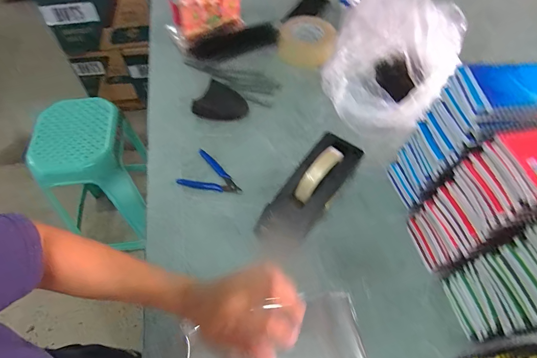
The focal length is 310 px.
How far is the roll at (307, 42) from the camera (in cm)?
75.9
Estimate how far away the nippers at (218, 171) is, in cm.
59.5
